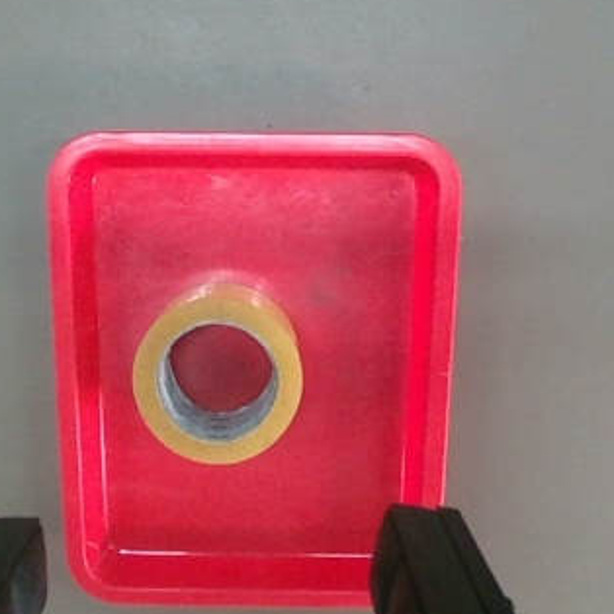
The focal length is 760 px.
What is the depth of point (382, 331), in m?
0.530
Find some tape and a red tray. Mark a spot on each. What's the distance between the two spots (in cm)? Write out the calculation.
Tape: pixel (216, 438), depth: about 50.2 cm
Red tray: pixel (333, 229), depth: about 51.6 cm
Offset across the image: about 16.0 cm
Depth offset = 51.6 - 50.2 = 1.4 cm
Straight-line distance = sqrt(offset across the image^2 + depth offset^2) = sqrt(16.0^2 + 1.4^2) = 16.1 cm
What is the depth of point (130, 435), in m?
0.549
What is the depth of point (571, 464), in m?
0.546
